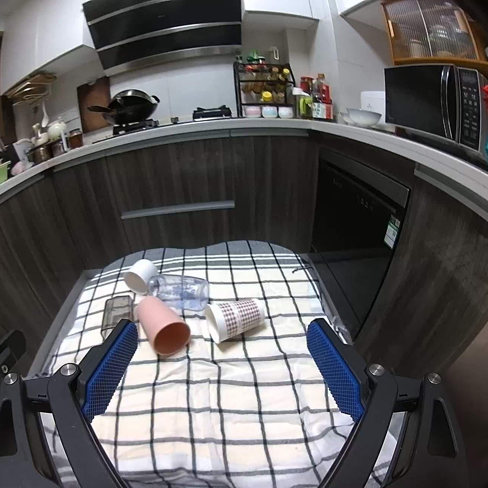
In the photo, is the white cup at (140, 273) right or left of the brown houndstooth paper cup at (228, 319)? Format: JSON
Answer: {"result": "left"}
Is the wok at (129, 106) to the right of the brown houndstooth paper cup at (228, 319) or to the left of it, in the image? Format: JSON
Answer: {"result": "left"}
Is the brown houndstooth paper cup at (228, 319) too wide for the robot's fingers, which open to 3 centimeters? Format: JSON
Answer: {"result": true}
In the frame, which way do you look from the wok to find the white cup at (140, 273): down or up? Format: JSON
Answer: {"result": "down"}
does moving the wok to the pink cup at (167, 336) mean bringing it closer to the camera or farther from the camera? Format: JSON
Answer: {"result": "closer"}
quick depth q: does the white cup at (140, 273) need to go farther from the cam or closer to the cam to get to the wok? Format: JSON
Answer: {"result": "farther"}
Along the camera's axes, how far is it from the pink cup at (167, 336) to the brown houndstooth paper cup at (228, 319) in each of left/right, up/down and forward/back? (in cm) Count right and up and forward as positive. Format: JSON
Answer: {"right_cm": 11.1, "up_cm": 4.3, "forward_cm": -2.4}
